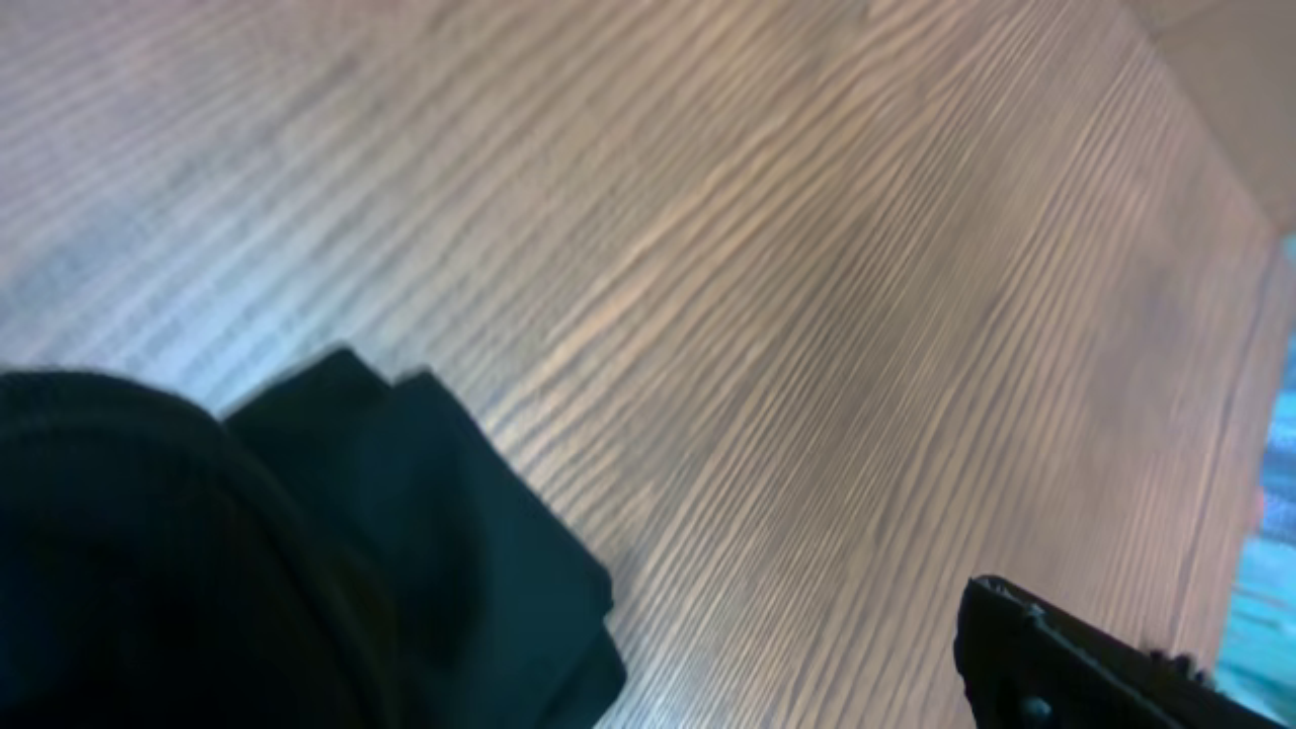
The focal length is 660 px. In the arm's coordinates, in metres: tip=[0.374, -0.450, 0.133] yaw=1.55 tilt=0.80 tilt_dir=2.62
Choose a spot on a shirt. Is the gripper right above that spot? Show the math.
Shirt: at (436, 535)
Going straight down, the gripper lands at: (477, 557)
Error right in the image ≈ -0.012 m
Error up in the image ≈ 0.006 m
Image right, in the arm's axes = (cos(yaw), sin(yaw)) = (cos(1.55), sin(1.55)) = (0.021, 1.000)
Image up, in the arm's axes = (-sin(yaw), cos(yaw)) = (-1.000, 0.021)
Move = error right * image right + error up * image up = -0.012 * (0.021, 1.000) + 0.006 * (-1.000, 0.021) = (-0.006, -0.012) m
Goal = tip + move = (0.374, -0.450) + (-0.006, -0.012) = (0.368, -0.462) m
Distance to move = sqrt((-0.006)^2 + (-0.012)^2) = 0.013 m
Lined up (within 0.02 m)? 0.013 < 0.02, so yes
